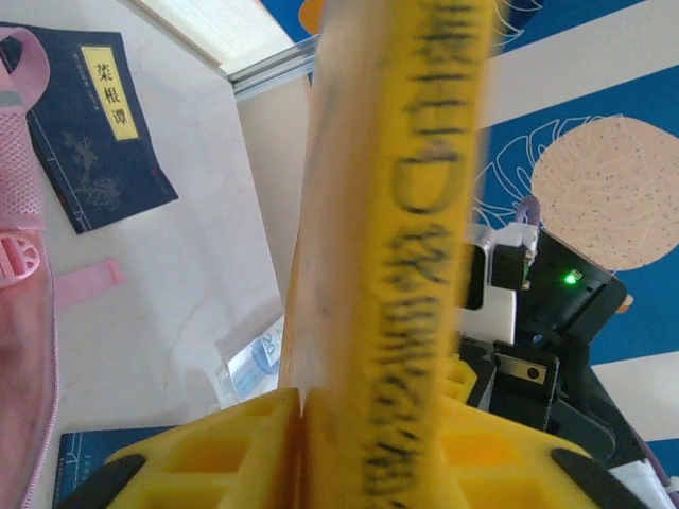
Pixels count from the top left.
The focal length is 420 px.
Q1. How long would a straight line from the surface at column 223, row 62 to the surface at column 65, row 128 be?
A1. Around 18 in, point to point.

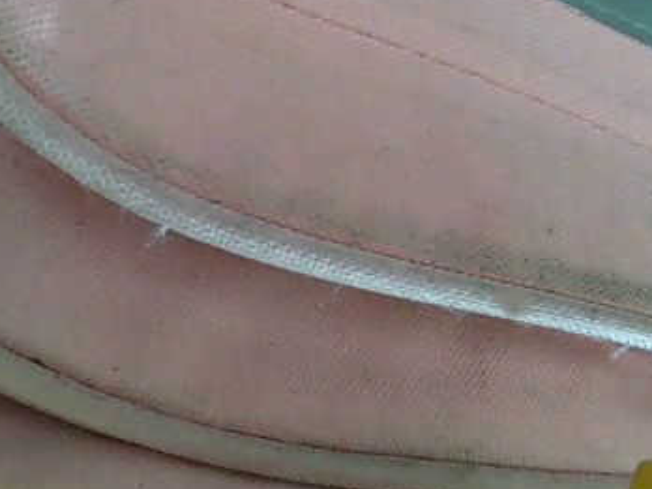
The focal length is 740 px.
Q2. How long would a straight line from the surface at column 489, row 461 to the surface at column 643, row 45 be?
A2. Around 3 in, point to point.

